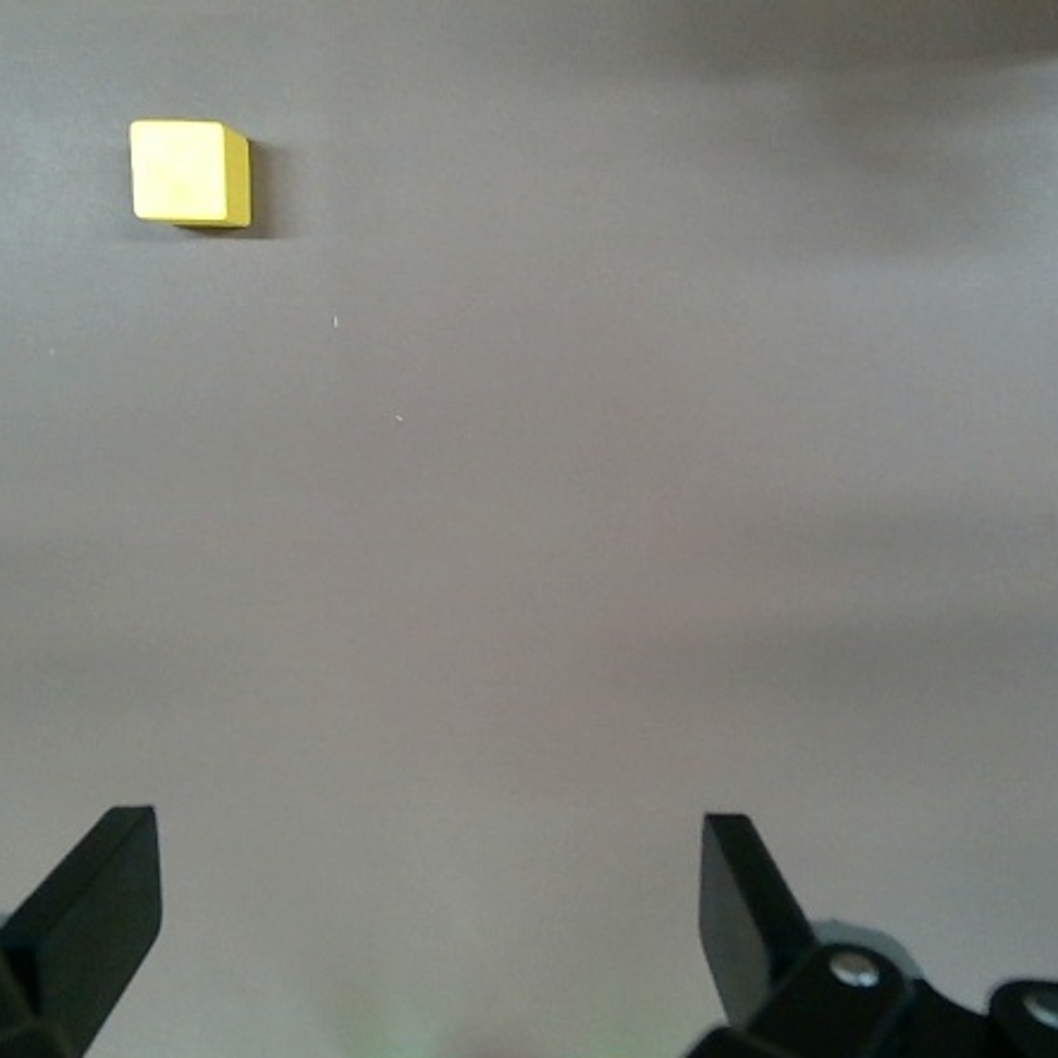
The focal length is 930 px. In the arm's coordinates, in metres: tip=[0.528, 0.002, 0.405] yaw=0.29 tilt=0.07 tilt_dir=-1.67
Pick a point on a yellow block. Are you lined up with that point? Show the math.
Yellow block: at (189, 163)
Where the gripper would land: (493, 477)
Offset right in the image ≈ -0.154 m
Offset up in the image ≈ 0.176 m
Image right, in the arm's axes = (cos(yaw), sin(yaw)) = (cos(0.29), sin(0.29)) = (0.958, 0.286)
Image up, in the arm's axes = (-sin(yaw), cos(yaw)) = (-0.286, 0.958)
Move = offset right · image right + offset up · image up = -0.154 · (0.958, 0.286) + 0.176 · (-0.286, 0.958) = (-0.198, 0.125) m
Goal = tip + move = (0.528, 0.002) + (-0.198, 0.125) = (0.330, 0.127) m
Distance to move = √((-0.198)² + 0.125²) = 0.234 m
Lined up (within 0.02 m)? 0.234 ≥ 0.02, so no
